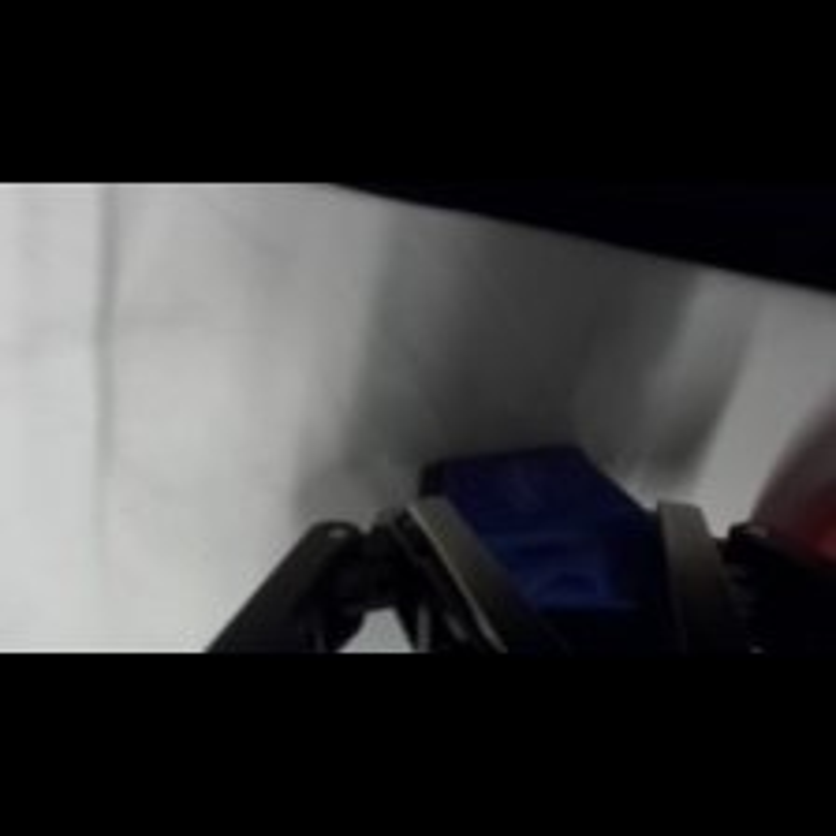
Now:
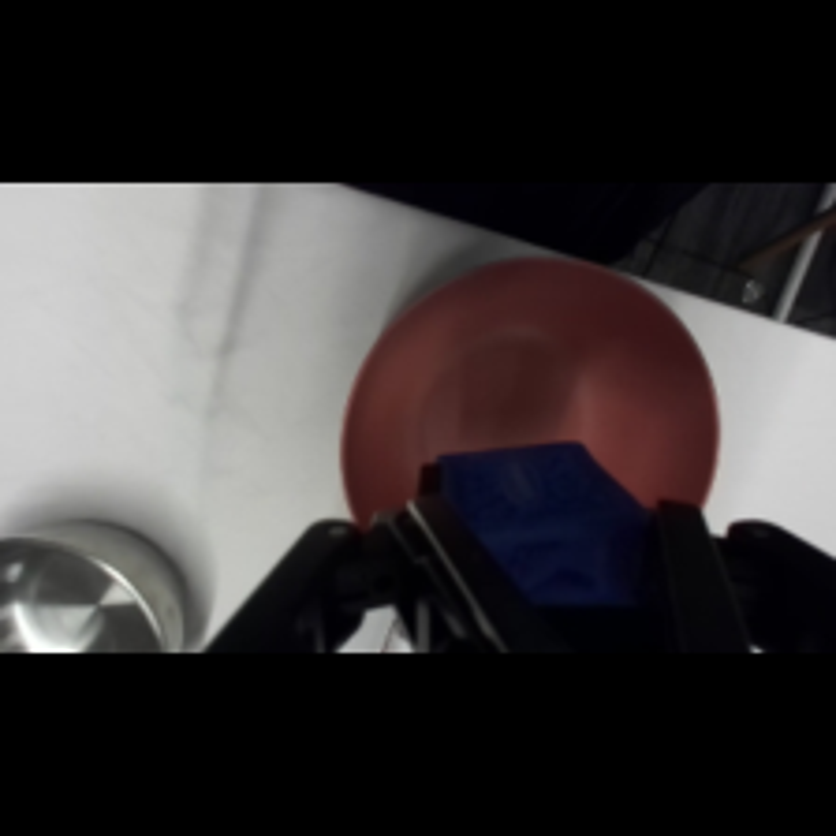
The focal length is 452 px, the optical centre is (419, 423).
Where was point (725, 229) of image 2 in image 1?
out of view
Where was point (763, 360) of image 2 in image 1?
out of view
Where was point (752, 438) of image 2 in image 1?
out of view
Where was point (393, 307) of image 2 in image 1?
[786, 449]
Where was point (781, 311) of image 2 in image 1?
out of view
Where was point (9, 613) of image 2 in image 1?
out of view
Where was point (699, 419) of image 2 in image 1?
out of view
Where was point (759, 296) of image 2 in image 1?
out of view
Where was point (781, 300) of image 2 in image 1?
out of view
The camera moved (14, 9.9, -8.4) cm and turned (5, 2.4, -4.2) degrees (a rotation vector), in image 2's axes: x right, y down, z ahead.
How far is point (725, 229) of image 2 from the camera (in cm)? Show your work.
Match in image 1: out of view, so can't triangulate
Estimated depth ≈ 129.3 cm
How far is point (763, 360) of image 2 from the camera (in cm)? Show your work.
Match in image 1: out of view, so can't triangulate
Estimated depth ≈ 26.8 cm
